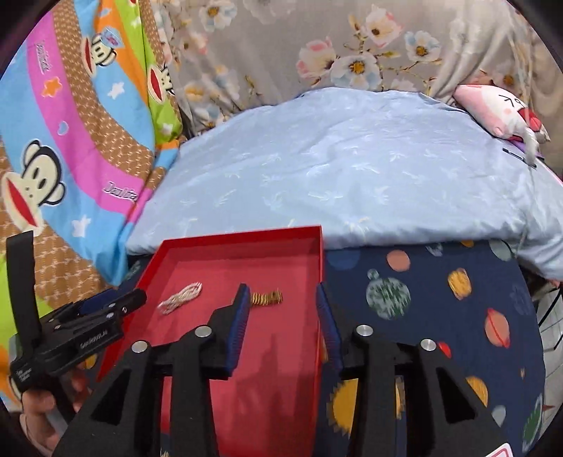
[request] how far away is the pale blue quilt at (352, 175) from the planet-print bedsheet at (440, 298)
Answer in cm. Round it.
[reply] 24
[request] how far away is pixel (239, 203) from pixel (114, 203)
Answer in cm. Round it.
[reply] 34
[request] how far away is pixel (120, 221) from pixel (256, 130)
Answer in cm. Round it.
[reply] 52
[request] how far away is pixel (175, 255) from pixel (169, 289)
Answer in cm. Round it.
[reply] 6
